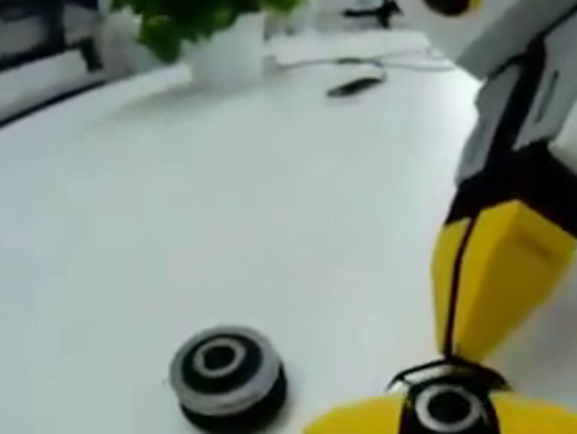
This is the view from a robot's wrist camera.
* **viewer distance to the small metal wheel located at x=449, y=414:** 115 millimetres
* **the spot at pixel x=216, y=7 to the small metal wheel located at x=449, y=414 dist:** 703 millimetres
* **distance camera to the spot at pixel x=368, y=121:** 464 millimetres
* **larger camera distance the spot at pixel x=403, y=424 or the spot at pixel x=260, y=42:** The spot at pixel x=260, y=42
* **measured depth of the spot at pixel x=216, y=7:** 669 millimetres
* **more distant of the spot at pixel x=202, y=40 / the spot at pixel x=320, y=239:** The spot at pixel x=202, y=40
